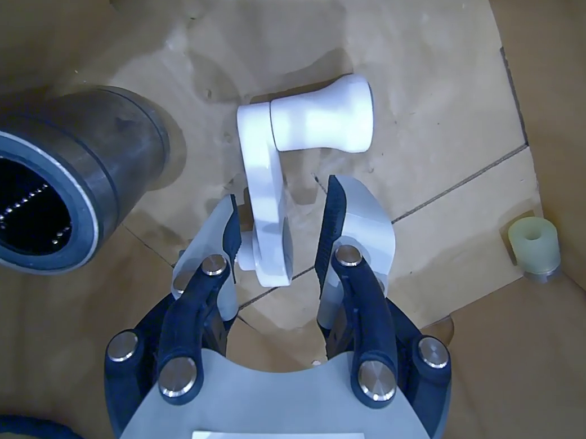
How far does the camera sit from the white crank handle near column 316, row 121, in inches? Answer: 4.4 inches
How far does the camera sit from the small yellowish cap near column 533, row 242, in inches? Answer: 6.3 inches
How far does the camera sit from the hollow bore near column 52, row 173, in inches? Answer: 3.0 inches
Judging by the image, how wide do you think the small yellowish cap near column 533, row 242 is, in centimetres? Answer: 2.8 centimetres
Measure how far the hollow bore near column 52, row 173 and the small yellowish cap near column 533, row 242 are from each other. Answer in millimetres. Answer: 244 millimetres
